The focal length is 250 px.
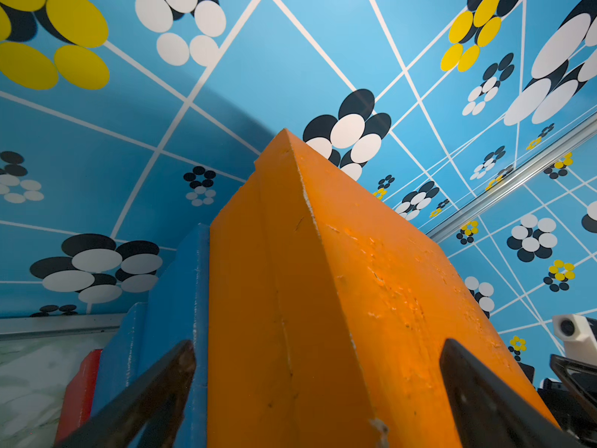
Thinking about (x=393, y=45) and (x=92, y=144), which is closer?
(x=92, y=144)

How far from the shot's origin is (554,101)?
0.459 m

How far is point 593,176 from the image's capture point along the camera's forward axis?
53.5 centimetres

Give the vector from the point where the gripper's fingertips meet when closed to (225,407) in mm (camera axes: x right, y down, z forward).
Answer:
(-47, 52, 53)

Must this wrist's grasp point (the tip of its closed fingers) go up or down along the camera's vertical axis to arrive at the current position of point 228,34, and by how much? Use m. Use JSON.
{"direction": "up", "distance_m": 0.203}

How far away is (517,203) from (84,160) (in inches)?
34.72

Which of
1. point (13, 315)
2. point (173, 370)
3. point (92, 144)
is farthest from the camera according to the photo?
point (13, 315)

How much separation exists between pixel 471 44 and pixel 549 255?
553 millimetres

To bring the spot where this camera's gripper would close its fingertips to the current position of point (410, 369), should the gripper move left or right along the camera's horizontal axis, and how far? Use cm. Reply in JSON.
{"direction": "right", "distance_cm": 6.1}

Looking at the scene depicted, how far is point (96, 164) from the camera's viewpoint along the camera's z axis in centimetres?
27.2

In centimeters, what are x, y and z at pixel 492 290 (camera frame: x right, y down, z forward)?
(52.3, 16.6, 65.3)

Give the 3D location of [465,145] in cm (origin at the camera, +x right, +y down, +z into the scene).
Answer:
(33.2, -14.7, 47.4)

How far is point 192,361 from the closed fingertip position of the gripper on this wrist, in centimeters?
5.0

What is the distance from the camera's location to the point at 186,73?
232 mm

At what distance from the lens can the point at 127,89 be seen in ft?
0.745

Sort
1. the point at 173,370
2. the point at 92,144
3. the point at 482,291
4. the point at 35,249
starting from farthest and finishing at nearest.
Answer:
the point at 482,291, the point at 35,249, the point at 92,144, the point at 173,370

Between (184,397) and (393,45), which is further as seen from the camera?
(393,45)

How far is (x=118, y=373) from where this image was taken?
25.8cm

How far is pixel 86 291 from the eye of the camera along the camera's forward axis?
1.378ft

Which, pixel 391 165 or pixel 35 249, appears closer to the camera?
pixel 35 249

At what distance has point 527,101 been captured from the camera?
434 mm

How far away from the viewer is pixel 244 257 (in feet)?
0.596

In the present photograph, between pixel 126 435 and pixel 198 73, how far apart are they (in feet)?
0.822

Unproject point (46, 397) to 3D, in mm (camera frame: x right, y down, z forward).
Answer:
(-339, 218, 373)

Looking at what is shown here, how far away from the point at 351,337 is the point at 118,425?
0.299ft

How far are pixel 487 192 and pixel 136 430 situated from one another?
2.734 ft

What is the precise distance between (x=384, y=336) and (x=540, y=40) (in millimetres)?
477
